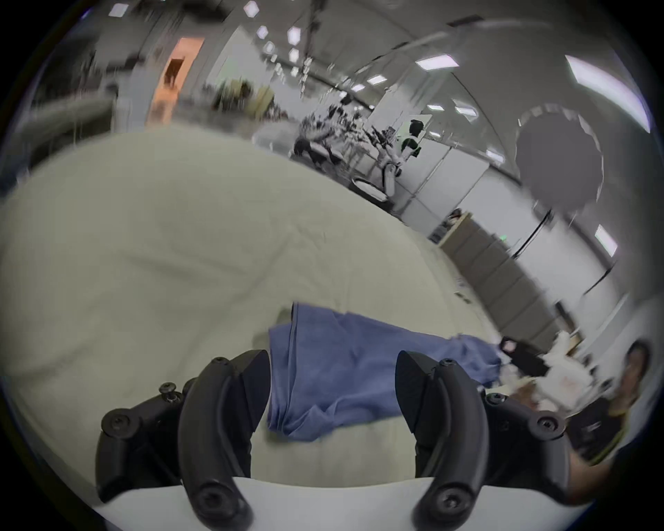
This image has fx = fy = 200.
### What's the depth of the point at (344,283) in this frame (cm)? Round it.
34cm

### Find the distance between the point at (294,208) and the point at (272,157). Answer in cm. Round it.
45cm

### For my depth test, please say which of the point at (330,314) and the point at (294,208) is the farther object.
The point at (294,208)

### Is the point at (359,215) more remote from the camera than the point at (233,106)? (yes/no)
No

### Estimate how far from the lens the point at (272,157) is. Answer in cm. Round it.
73cm

